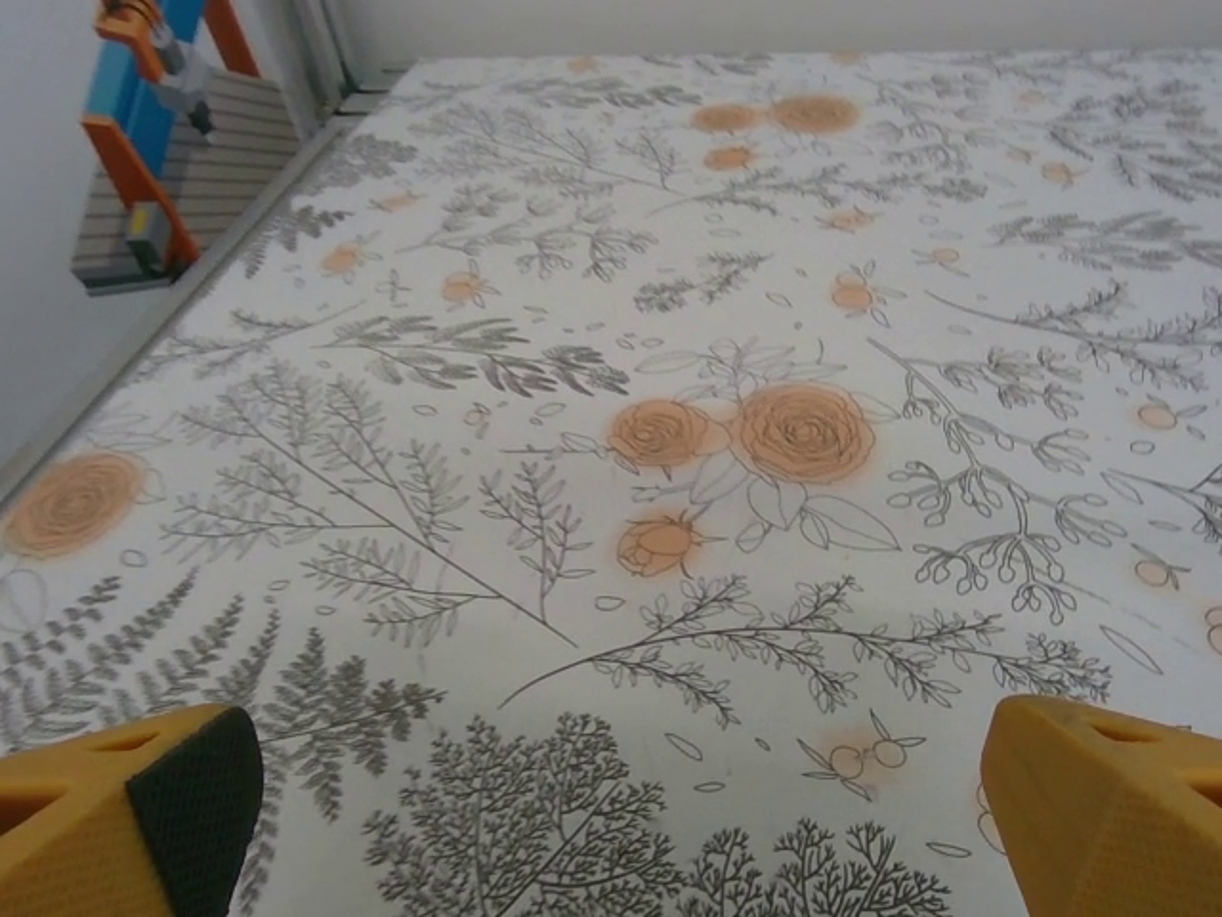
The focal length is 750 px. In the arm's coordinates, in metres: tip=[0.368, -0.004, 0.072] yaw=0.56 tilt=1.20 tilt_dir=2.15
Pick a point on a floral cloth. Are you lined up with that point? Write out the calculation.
Floral cloth: at (621, 478)
Spot straight below the gripper: (644, 884)
Error right in the picture ≈ -0.003 m
Error up in the picture ≈ 0.101 m
Picture right, in the arm's axes = (cos(yaw), sin(yaw)) = (cos(0.56), sin(0.56)) = (0.847, 0.531)
Picture up, in the arm's axes = (-sin(yaw), cos(yaw)) = (-0.531, 0.847)
Move = error right · picture right + error up · picture up = -0.003 · (0.847, 0.531) + 0.101 · (-0.531, 0.847) = (-0.056, 0.084) m
Target = tip + move = (0.368, -0.004) + (-0.056, 0.084) = (0.312, 0.080) m
Distance to move = √((-0.056)² + 0.084²) = 0.101 m
Lined up (within 0.02 m)? 0.101 ≥ 0.02, so no
